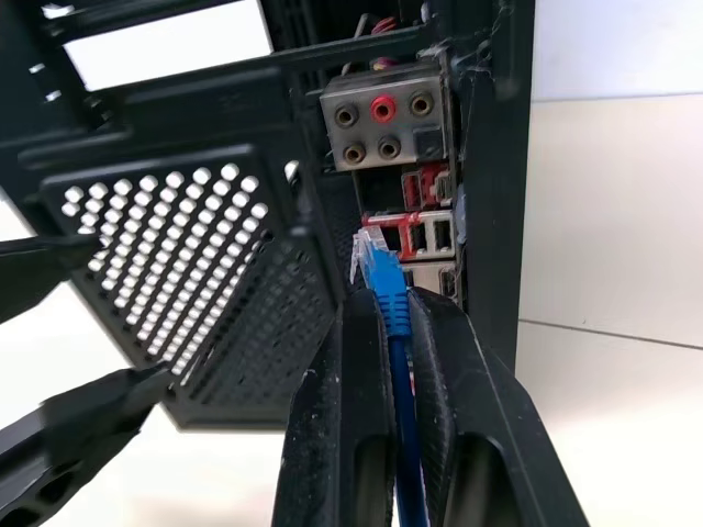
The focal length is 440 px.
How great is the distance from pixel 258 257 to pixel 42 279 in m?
0.079

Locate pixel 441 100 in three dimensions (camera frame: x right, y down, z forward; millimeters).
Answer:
(27, -47, 125)

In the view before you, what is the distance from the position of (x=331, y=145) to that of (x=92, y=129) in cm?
8.1

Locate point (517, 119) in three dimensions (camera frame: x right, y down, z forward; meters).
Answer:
(0.049, -0.041, 0.123)

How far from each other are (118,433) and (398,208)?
4.27 inches

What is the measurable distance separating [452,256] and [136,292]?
13.5 centimetres

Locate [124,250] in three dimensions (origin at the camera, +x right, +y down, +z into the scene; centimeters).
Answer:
(-9.0, -0.5, 17.4)

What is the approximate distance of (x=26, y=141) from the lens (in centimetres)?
14.9

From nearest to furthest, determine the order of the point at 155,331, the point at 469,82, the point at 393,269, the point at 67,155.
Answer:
the point at 393,269 → the point at 469,82 → the point at 67,155 → the point at 155,331

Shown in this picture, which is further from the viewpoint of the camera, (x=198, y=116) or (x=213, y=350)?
(x=213, y=350)

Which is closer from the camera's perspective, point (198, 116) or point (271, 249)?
point (198, 116)

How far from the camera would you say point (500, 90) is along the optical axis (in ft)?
0.388

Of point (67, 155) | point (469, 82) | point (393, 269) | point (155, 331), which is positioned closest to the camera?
point (393, 269)

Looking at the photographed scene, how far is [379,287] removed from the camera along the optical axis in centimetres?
9.3

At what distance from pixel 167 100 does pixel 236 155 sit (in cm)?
2.6

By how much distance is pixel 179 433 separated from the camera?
0.268 meters

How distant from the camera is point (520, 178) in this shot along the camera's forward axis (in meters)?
0.135

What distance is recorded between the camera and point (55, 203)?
0.163 m

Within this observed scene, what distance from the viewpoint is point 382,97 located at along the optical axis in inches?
4.95

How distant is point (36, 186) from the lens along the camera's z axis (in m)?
0.160

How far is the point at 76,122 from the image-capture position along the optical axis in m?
0.142

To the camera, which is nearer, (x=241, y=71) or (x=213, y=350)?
(x=241, y=71)

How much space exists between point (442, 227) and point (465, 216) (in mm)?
10
